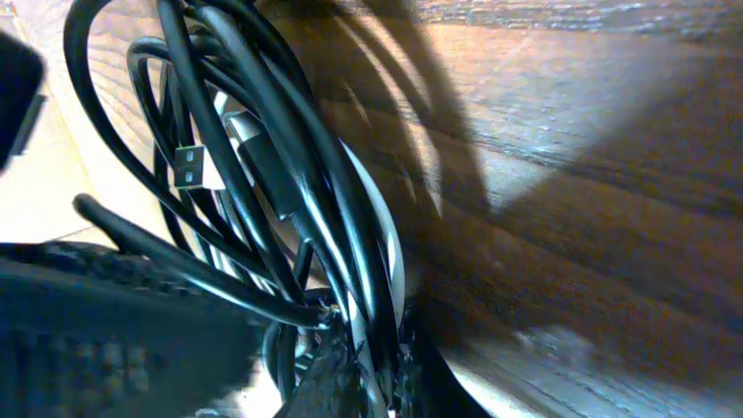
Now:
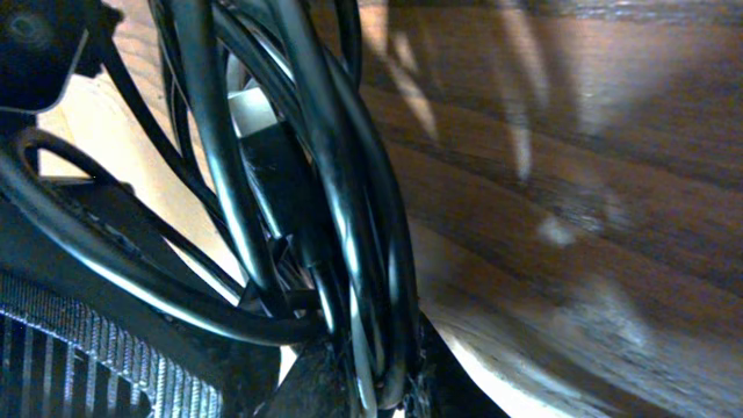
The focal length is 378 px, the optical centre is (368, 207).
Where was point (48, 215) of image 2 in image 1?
moved
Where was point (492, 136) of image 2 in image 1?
[399, 134]
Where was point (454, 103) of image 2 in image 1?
[366, 105]
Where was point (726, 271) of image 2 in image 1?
[586, 251]
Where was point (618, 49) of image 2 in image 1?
[480, 51]
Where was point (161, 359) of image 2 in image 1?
moved
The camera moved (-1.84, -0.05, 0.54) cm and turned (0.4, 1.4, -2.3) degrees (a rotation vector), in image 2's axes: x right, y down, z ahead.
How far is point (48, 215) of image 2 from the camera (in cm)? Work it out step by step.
Match in image 1: it moved, so can't triangulate
Depth by eye ≈ 6.5 cm
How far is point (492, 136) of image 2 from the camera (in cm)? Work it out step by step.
Match in image 1: (399, 134)
Lens distortion: small
With the camera's turn undone = (399, 134) rotated by (-0.4, -1.4, 2.3) degrees = (393, 138)
Parallax in x = 393 - 492 = -99 px
Pixels from centre = 393 - 368 = 25 px
Depth = (focal length * move right - pixels from centre * move ahead) / parallax = (378 * (-1.84) - 25 * 0.54) / (-99) = (-695.52 - 13.5) / (-99) = -709.02 / (-99) = 7.2 cm
